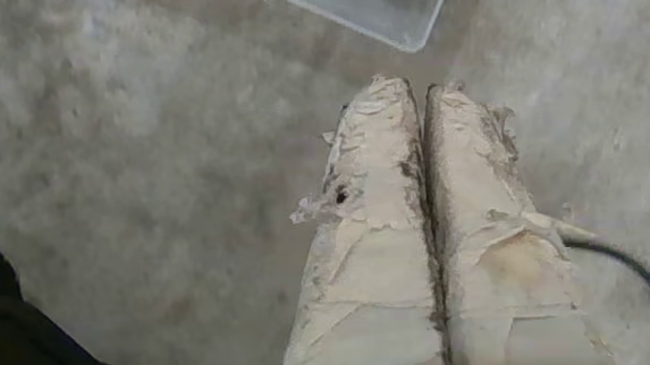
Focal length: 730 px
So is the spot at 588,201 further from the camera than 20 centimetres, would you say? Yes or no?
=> yes
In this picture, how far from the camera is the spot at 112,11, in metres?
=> about 0.566 metres
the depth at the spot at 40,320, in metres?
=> about 0.410 metres
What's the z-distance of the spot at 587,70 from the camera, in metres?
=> about 0.535 metres
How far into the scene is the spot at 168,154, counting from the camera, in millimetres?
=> about 572 millimetres
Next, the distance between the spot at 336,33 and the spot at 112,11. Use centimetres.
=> about 17.5 centimetres
